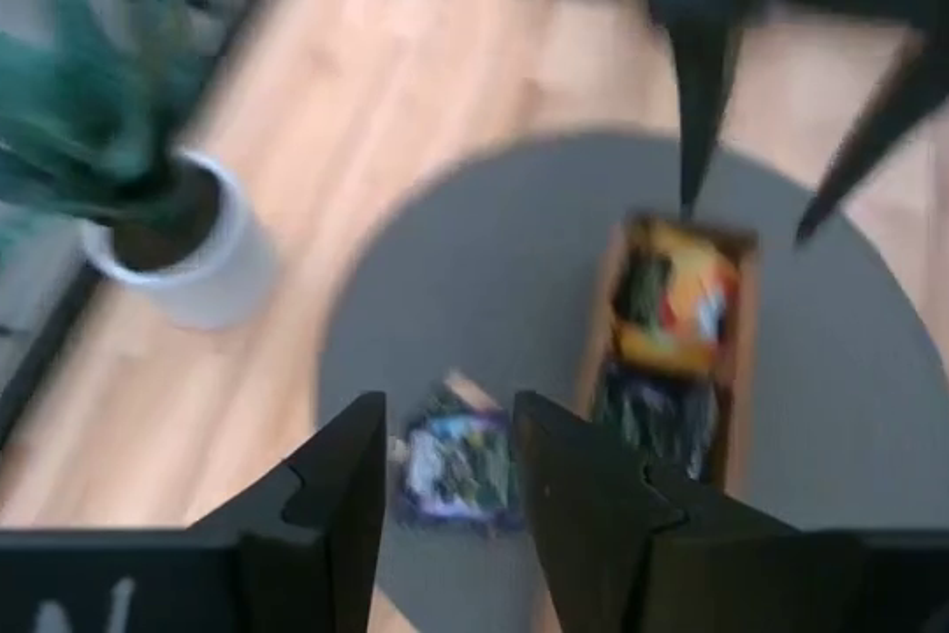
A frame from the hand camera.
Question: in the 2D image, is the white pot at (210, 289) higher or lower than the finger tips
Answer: higher

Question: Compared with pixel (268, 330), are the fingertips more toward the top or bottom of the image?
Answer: bottom

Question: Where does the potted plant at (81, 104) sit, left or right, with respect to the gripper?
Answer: left

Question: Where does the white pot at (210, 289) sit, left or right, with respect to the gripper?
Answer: left

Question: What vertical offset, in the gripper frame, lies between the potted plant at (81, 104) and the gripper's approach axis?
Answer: 6.1 centimeters up

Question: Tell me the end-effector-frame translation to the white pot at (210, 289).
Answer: 12.6 centimeters left, 4.3 centimeters down, 23.2 centimeters forward

